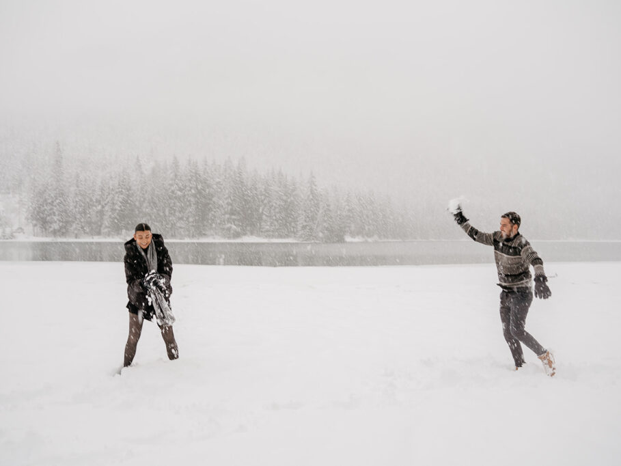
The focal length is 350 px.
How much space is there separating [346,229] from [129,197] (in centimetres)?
4243

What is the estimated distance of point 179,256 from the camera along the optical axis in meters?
35.7

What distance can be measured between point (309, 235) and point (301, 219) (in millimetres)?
3419

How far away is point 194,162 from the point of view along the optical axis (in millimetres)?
64469

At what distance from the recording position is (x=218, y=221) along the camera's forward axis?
64.9 m

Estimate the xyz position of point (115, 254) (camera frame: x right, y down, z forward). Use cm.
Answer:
(-1989, 218, 3571)

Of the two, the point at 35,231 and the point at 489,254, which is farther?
the point at 35,231

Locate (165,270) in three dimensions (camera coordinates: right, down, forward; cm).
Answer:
(-234, 60, 566)

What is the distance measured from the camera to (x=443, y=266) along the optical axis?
27295 millimetres

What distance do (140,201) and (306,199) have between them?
3135 cm

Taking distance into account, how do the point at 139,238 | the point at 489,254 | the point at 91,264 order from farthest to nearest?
the point at 489,254
the point at 91,264
the point at 139,238

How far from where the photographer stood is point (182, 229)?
63.4 metres

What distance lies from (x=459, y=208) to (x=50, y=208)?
76.2 metres

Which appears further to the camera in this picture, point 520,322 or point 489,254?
point 489,254

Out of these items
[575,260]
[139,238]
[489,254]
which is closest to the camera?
[139,238]

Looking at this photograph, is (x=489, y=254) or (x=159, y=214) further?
(x=159, y=214)

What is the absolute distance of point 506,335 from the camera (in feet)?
19.1

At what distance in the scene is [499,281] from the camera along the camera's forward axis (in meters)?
5.75

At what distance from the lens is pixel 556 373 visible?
18.2 feet

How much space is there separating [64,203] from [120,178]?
11566mm

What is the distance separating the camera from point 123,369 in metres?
5.51

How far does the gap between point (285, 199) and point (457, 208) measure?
2511 inches

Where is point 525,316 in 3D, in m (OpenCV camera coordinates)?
(3.32, 1.29, 5.54)
